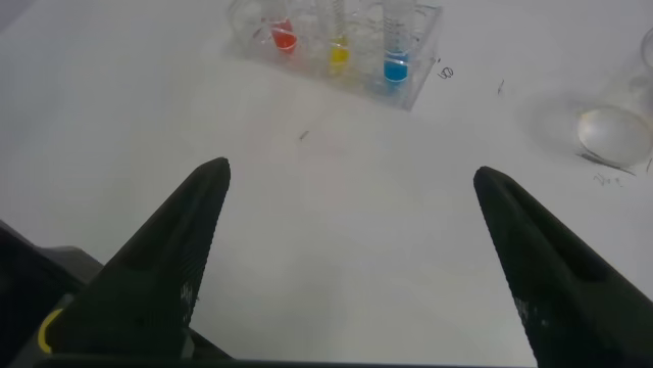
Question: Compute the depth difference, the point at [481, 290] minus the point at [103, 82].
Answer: -189 millimetres.

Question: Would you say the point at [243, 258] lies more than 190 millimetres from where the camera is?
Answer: Yes.

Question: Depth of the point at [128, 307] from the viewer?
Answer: 64 millimetres.

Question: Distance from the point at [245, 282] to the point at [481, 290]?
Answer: 221 millimetres.

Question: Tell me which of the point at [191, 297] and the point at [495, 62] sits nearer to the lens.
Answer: The point at [191, 297].

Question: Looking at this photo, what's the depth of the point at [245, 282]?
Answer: 329 millimetres.

